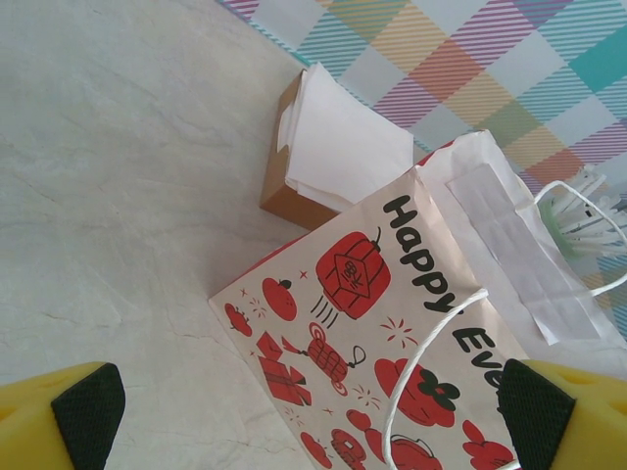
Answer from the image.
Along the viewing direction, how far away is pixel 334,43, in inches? 24.7 inches
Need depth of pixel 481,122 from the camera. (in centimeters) 72.2 centimeters
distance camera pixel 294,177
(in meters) 0.430 meters
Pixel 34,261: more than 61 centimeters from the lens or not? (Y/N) N
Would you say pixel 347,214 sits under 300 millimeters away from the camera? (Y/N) Y
